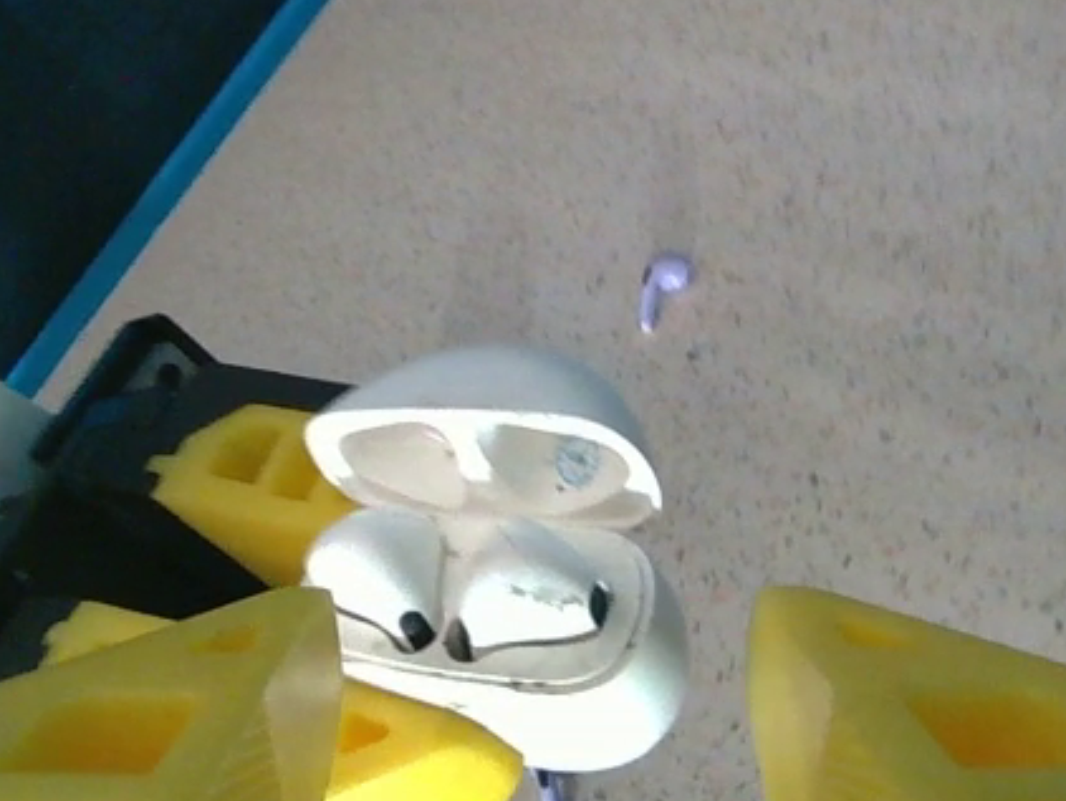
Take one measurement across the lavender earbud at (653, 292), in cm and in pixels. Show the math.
Actual span ≈ 3.0 cm
Endpoints: (637, 314), (684, 255)
Apparent span = √((684 − 637)² + (314 − 255)²) = 75 px
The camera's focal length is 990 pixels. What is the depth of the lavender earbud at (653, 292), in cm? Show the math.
Distance from the camera = focal length × actual span ÷ apparent span = 990 × 3.0 ÷ 75 = 39.6 cm
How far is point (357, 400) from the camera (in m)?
0.12
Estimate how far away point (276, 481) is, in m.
0.14
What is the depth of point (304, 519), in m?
0.14
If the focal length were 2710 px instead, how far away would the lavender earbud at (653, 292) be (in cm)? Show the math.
Distance from the camera = focal length × actual span ÷ apparent span = 2710 × 3.0 ÷ 75 = 108.4 cm
